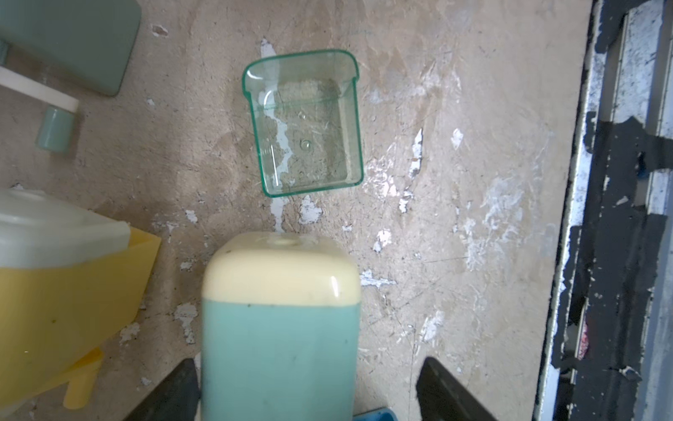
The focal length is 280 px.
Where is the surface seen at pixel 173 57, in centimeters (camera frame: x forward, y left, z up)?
(15.6, 9.4, 8.2)

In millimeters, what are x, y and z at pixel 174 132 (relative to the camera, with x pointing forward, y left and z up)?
(157, 94, 42)

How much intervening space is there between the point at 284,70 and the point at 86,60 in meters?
0.095

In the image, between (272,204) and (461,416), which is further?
(272,204)

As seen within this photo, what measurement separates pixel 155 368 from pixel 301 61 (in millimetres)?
189

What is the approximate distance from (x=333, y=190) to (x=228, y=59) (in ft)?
0.306

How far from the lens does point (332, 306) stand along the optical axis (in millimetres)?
89

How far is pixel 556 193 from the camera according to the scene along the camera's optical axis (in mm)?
186

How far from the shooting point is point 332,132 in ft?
0.550

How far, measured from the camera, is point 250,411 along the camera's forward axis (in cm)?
8.6

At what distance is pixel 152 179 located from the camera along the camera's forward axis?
156mm

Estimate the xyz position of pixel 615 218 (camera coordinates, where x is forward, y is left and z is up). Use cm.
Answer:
(18.9, -17.0, -0.5)

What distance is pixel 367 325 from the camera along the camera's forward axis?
0.173 m

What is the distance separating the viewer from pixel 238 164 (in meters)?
0.162

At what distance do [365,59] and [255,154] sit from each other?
0.083 metres

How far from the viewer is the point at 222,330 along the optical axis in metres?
0.084

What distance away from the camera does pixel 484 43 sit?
0.178 metres

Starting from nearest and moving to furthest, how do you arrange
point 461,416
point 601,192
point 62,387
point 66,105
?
point 461,416
point 66,105
point 62,387
point 601,192

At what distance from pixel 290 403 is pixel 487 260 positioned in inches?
5.66

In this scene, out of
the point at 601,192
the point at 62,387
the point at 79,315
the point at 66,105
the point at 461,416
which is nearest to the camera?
the point at 461,416

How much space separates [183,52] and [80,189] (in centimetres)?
9.5

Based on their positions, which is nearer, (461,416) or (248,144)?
(461,416)

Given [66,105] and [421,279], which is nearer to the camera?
[66,105]
